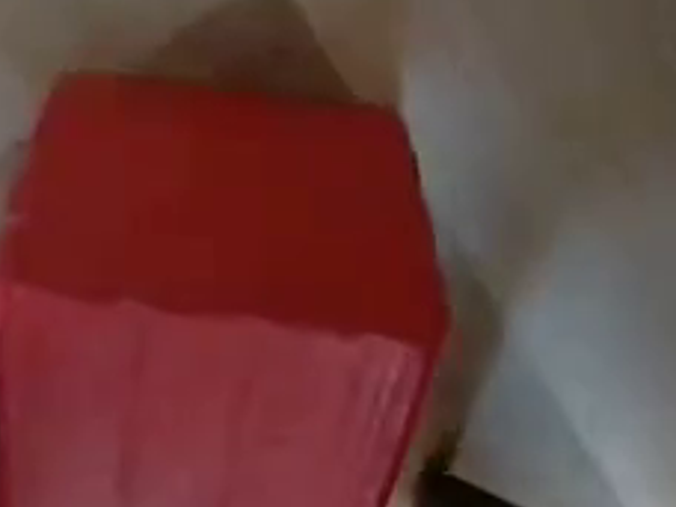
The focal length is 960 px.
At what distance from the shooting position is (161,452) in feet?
0.239

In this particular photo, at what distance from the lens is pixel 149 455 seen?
7.3cm

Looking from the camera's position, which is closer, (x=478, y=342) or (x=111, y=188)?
(x=111, y=188)

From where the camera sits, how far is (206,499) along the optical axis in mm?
76

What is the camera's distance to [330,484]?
0.077m

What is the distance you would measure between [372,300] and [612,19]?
0.104ft

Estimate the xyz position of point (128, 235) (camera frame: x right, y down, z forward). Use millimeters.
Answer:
(-15, -1, 69)

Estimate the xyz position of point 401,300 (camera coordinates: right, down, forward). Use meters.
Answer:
(0.004, 0.003, 0.071)

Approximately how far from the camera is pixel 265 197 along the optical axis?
7.5cm

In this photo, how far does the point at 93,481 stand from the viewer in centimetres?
7.4

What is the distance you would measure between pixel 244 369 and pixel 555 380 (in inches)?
1.96

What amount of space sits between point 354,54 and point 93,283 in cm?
3.1

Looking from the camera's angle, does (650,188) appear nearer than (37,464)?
No

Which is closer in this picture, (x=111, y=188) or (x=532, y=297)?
(x=111, y=188)

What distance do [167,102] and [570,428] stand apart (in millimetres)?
61

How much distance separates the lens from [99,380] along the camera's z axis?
6.8 centimetres

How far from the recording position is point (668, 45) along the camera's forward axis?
86 mm
